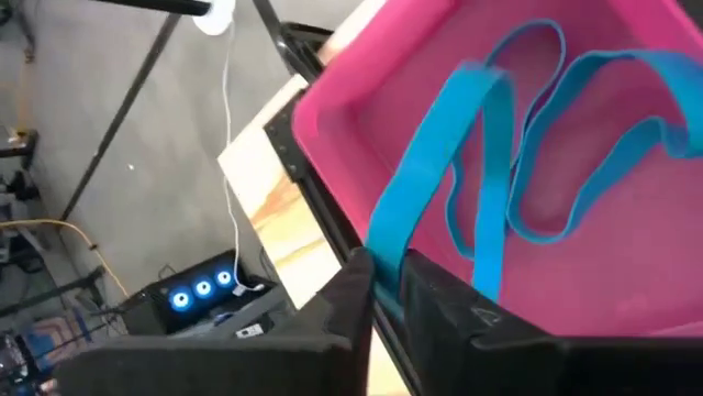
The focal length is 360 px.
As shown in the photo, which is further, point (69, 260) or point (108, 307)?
point (69, 260)

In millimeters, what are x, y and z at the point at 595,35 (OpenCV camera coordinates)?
(128, -88, 187)

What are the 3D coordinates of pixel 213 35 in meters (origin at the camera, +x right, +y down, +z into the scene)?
(-0.597, -0.700, 1.495)

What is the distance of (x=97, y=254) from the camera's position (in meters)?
3.021

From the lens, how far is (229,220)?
180.5 cm

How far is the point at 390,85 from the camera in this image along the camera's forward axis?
0.847 ft

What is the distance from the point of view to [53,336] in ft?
10.767

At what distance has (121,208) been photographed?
2514 millimetres

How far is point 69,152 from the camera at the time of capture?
2777 mm

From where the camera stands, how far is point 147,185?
7.209 feet

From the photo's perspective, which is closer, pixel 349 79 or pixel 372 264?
pixel 372 264

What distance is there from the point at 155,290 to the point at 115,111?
1283 mm

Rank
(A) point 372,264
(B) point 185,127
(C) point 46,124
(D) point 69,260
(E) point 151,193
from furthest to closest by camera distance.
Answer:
(D) point 69,260 > (C) point 46,124 > (E) point 151,193 > (B) point 185,127 > (A) point 372,264

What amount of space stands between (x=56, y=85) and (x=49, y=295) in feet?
6.380

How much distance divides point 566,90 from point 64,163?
3.724 m

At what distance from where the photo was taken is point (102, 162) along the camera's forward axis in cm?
248.0

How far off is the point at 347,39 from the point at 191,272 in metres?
1.632
